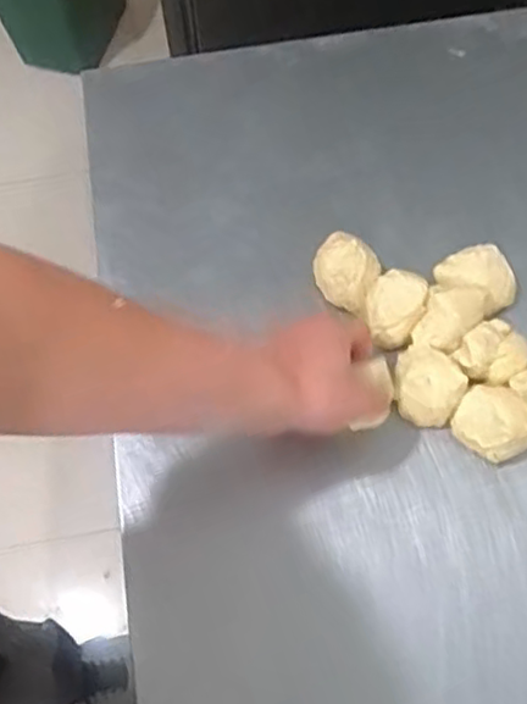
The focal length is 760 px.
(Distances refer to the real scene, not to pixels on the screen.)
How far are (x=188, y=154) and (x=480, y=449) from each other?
376 mm

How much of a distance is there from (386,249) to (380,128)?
0.12 meters

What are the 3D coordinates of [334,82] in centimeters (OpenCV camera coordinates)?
(7.1, -26.7, 75.4)

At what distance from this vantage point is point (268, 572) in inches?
23.60

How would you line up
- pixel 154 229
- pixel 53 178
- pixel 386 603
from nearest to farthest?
pixel 386 603 < pixel 154 229 < pixel 53 178

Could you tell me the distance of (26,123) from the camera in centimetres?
179.4

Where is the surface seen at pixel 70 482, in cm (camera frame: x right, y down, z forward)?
(-35.1, 23.7, 138.8)

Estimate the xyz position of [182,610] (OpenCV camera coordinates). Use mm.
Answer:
(-62, 198, 588)

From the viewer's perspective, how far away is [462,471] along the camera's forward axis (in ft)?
1.96

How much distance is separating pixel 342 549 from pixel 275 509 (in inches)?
2.40

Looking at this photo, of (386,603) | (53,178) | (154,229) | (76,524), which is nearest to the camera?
(386,603)

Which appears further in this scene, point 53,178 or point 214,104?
point 53,178

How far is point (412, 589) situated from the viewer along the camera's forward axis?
59.0 centimetres

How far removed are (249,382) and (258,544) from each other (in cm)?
18.3

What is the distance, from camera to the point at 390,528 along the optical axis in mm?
600

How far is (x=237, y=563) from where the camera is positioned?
60.0cm

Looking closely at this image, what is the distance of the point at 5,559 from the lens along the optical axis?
4.459ft

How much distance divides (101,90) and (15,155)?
3.698 ft

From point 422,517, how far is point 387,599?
68mm

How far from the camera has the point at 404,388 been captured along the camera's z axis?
1.971 ft

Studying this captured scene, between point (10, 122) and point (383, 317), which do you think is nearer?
point (383, 317)

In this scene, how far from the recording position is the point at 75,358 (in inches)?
15.40

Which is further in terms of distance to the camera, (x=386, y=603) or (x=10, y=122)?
(x=10, y=122)
